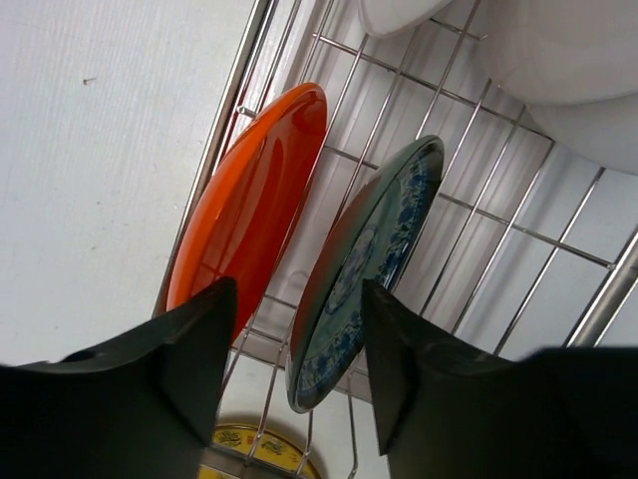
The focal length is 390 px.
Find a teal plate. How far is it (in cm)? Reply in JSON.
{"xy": [369, 244], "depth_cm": 21.5}
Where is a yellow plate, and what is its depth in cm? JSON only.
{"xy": [275, 449], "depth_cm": 33.0}
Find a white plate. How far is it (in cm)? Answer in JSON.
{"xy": [552, 52], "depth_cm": 15.4}
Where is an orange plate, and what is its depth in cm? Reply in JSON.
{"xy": [235, 237], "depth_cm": 14.7}
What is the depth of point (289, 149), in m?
0.166
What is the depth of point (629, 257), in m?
0.157
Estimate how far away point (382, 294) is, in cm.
12.1
